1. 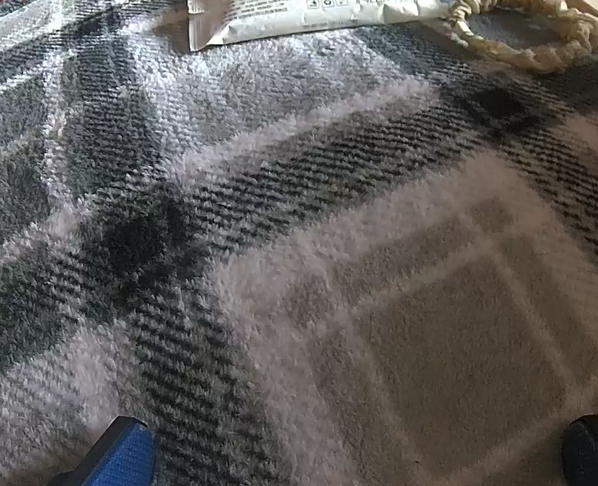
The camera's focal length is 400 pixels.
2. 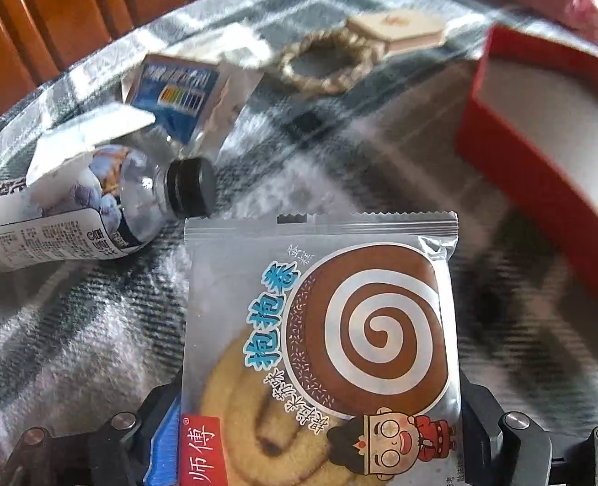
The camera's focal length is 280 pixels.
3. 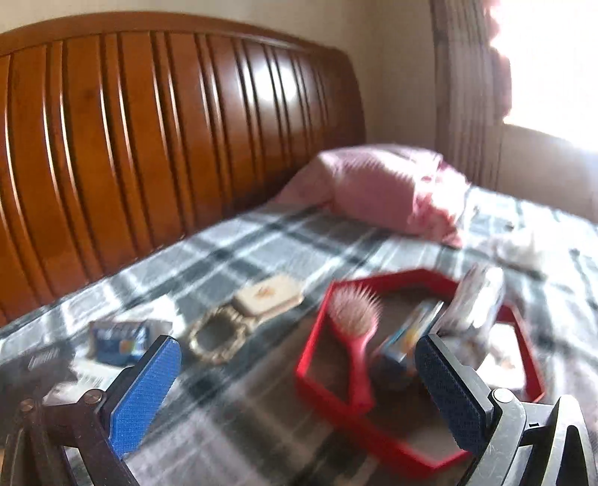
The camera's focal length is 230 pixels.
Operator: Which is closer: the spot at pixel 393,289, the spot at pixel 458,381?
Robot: spot at pixel 458,381
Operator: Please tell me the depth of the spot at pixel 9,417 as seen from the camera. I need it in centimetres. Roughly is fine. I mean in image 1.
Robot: 10
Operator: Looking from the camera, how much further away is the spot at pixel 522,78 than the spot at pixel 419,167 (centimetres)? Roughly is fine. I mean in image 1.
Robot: 3
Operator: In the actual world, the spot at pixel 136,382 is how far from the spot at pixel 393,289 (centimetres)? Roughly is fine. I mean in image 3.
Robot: 29
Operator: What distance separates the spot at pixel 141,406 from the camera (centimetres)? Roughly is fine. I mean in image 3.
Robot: 6
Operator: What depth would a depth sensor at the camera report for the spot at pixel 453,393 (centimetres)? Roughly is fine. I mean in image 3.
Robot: 6
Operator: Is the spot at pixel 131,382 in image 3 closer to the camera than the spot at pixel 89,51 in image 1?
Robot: yes
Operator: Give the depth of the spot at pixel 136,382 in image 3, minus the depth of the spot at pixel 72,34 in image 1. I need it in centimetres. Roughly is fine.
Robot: -16
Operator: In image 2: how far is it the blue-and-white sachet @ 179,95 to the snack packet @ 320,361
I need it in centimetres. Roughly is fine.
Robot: 18
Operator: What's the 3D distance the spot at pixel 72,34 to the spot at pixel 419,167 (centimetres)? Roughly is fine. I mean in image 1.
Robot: 21
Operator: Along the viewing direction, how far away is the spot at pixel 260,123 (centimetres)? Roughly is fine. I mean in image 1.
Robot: 15
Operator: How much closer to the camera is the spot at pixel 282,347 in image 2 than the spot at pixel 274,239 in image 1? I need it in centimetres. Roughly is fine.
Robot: 3
